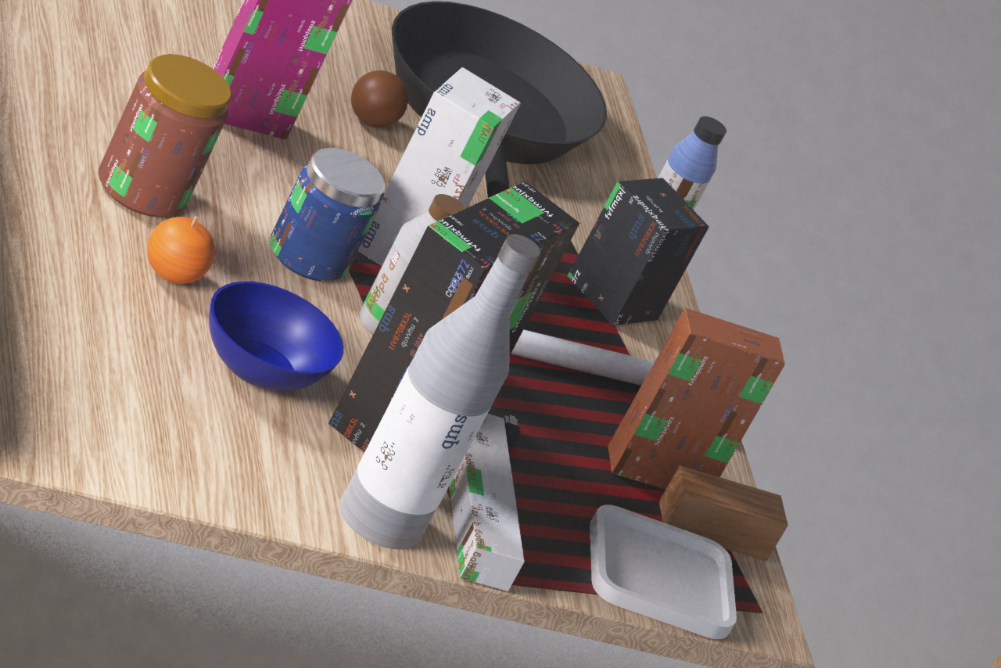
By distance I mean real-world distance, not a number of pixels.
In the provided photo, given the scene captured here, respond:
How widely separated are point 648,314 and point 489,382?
577 millimetres

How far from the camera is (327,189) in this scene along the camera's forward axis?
342.1 cm

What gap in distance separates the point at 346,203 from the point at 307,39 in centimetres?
23.3

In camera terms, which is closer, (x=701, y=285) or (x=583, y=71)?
(x=583, y=71)

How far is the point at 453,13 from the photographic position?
3.926 m

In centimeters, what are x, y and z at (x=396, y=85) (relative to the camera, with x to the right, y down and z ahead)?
(-10.3, -24.4, 371.5)

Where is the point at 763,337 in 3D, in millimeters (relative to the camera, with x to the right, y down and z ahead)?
(236, 3, 3386)

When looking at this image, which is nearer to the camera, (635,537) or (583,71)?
(635,537)

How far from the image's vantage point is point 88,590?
412.3 cm

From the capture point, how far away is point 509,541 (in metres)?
3.204

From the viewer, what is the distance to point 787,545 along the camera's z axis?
4783 mm

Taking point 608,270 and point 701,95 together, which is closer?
point 608,270

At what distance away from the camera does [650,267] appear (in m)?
3.598

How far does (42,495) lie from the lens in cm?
306.7

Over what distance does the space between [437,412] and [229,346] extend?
0.237 meters

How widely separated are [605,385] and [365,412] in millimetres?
344

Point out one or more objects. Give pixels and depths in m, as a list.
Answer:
- block [724,511]: 3.377 m
- bowl [272,336]: 3.352 m

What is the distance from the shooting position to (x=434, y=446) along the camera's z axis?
10.270ft
